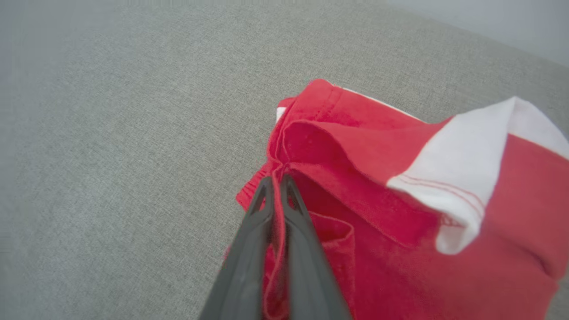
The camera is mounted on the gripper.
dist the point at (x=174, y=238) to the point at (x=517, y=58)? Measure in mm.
I get 337 mm.
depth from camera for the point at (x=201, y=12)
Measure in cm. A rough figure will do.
Depth: 23 cm.
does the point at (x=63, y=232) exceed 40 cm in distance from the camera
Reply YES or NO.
NO
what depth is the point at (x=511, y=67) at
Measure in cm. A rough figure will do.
18 cm from the camera.
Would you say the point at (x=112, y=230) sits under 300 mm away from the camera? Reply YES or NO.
YES
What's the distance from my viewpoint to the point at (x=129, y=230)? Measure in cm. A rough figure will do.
It's about 16 cm away.
